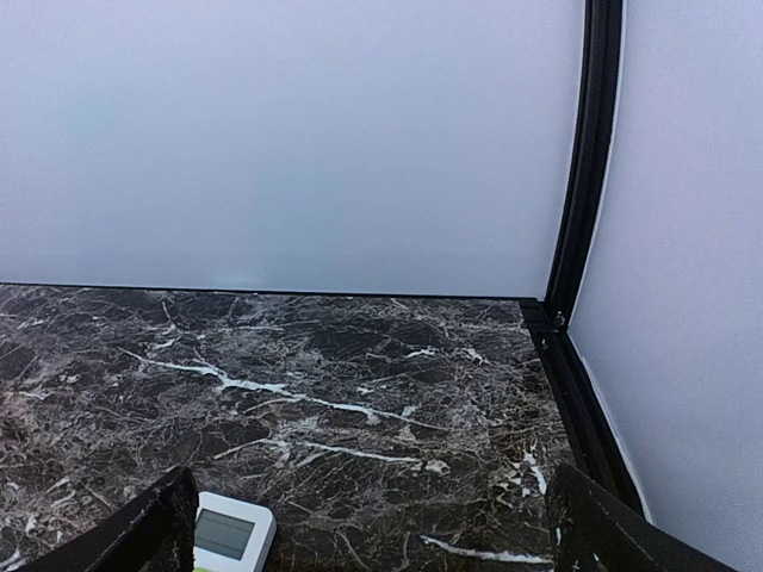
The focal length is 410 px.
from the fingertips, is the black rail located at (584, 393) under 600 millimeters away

Yes.

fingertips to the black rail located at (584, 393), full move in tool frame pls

Right by 207 millimeters; down by 158 millimeters; forward by 211 millimeters.

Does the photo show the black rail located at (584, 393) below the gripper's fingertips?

No.

